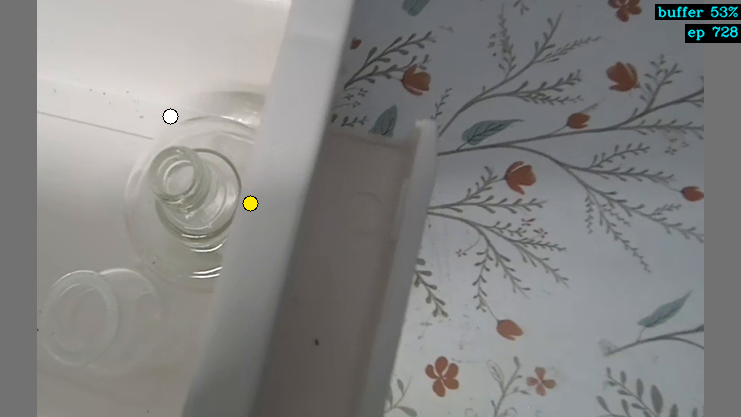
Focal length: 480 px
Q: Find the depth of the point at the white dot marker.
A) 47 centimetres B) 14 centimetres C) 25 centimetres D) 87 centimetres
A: C) 25 centimetres
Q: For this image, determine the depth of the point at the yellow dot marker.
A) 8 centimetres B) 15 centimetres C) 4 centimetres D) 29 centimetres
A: A) 8 centimetres
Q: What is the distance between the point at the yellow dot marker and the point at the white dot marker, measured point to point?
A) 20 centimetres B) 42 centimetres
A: A) 20 centimetres
